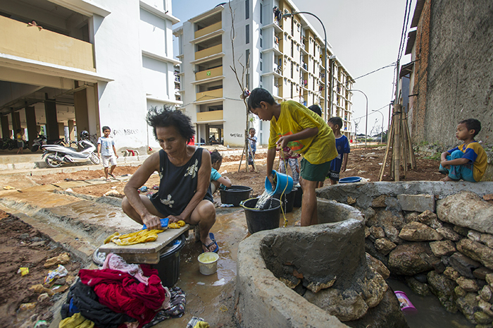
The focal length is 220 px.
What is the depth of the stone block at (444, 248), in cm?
295.1
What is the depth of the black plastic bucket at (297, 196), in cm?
399.2
